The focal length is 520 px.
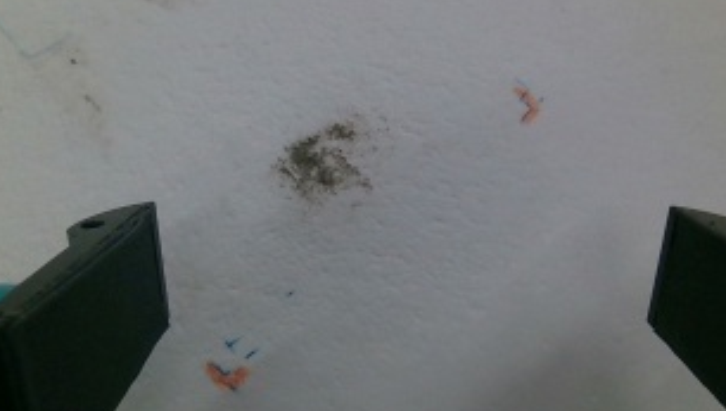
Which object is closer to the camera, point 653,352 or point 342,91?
point 653,352

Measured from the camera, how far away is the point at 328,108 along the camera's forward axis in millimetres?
131

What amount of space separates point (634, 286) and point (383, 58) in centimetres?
8.3

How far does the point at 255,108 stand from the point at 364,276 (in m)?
0.051

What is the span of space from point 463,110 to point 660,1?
0.072m

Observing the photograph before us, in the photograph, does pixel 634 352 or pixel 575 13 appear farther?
pixel 575 13

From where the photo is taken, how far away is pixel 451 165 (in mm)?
126

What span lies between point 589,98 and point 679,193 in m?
0.032

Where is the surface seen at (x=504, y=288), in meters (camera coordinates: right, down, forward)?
(0.031, 0.018, 0.116)

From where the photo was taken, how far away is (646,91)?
0.136m

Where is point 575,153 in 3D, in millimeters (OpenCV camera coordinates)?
(53, -13, 129)

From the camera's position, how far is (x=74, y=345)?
0.065 m

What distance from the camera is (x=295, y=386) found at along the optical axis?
0.349 feet

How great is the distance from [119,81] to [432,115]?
0.268ft

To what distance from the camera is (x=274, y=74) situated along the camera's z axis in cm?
13.4

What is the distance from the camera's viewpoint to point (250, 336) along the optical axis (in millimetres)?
110

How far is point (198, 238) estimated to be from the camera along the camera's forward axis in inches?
4.58

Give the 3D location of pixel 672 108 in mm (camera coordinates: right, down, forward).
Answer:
(81, -26, 135)

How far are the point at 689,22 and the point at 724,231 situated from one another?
0.305 ft

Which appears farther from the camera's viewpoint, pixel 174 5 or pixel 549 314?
pixel 174 5

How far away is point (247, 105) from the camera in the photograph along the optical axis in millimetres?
130
